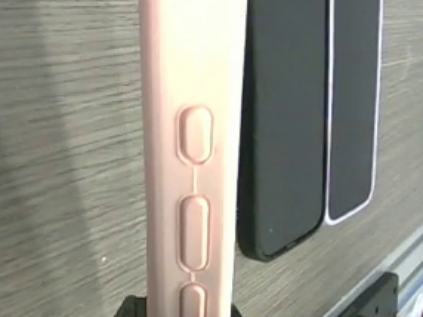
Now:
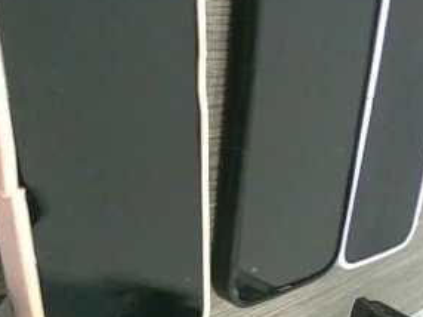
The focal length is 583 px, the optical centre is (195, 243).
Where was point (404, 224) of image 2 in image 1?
[367, 182]
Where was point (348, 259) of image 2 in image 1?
[331, 217]
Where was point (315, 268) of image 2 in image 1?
[310, 226]
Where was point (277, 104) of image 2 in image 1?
[271, 97]
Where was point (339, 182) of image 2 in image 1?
[318, 154]
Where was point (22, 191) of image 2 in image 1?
moved
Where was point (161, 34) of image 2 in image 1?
hidden
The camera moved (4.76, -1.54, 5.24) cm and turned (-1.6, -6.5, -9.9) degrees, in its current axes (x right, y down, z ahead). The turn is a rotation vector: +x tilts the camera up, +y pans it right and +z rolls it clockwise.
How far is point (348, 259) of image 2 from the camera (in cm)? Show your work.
Same point in image 1: (331, 217)
Lens distortion: small
Corrected for the turn = (331, 217) rotated by (1.6, 6.5, 9.9) degrees = (407, 230)
Disparity in x = 407 − 348 = 59 px
Pixels from centre = 407 − 195 = 212 px
Depth = (focal length × move right − pixels from centre × move ahead) / disparity = (583 × 4.76 − 212 × 5.24) / 59 = (2775.08 − 1110.88) / 59 = 1664.2 / 59 = 28.2 cm
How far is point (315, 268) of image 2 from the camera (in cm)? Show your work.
Same point in image 1: (310, 226)
Lens distortion: small
Corrected for the turn = (310, 226) rotated by (1.6, 6.5, 9.9) degrees = (383, 235)
Disparity in x = 383 − 315 = 68 px
Pixels from centre = 383 − 195 = 188 px
Depth = (focal length × move right − pixels from centre × move ahead) / disparity = (583 × 4.76 − 188 × 5.24) / 68 = (2775.08 − 985.12) / 68 = 1789.96 / 68 = 26.3 cm
